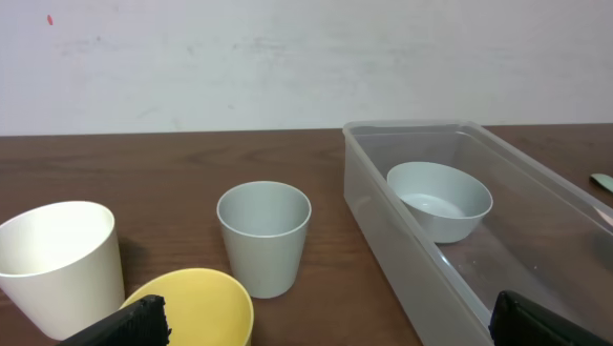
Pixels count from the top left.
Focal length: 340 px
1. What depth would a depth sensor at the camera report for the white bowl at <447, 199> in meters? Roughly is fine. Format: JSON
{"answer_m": 0.42}
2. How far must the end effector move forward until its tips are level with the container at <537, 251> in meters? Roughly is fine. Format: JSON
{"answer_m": 0.22}
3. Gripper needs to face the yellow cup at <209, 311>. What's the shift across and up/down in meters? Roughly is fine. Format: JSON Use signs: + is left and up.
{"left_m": 0.08, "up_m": -0.10}
